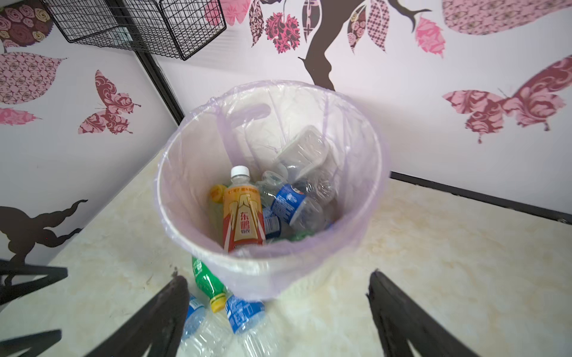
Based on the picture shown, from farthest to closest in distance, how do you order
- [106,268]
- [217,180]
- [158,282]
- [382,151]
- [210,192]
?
[106,268], [158,282], [217,180], [210,192], [382,151]

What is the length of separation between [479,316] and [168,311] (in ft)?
1.694

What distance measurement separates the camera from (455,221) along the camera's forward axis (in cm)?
45.1

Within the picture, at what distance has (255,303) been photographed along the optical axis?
1.171 ft

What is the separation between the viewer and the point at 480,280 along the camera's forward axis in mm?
381

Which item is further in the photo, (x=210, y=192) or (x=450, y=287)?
(x=450, y=287)

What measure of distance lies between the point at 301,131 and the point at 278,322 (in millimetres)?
340

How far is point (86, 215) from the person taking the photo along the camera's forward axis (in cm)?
62.3

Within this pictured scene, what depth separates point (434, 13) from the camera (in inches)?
13.03

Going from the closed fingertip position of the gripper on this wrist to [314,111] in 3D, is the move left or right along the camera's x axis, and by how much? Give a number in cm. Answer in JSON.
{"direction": "right", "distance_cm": 6.0}

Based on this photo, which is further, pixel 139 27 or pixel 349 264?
pixel 139 27

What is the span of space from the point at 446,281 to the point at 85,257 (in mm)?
825

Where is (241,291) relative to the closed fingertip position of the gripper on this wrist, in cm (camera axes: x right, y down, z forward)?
(-3.2, 5.4, 8.9)

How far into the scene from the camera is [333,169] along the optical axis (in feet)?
1.181

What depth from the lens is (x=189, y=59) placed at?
61.3 centimetres

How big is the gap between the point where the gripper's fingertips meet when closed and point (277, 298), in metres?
0.363

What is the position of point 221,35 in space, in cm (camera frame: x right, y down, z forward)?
(-14.3, -32.2, 51.3)

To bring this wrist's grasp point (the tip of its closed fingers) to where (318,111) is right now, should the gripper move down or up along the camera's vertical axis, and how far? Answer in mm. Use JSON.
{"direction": "up", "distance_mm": 137}

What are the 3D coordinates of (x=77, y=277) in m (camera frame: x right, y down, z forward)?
(-0.479, 0.244, 0.481)

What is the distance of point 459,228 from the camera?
44.2 cm

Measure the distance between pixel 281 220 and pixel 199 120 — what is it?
20.0 cm

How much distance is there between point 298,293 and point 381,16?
502 mm

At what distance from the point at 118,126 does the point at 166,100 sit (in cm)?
18.2

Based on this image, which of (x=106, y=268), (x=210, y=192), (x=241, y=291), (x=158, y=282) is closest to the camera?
(x=241, y=291)

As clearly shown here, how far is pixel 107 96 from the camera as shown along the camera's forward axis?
598 millimetres

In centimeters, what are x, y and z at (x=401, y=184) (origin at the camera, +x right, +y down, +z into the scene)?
(32.4, 3.7, 52.3)

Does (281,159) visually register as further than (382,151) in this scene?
Yes
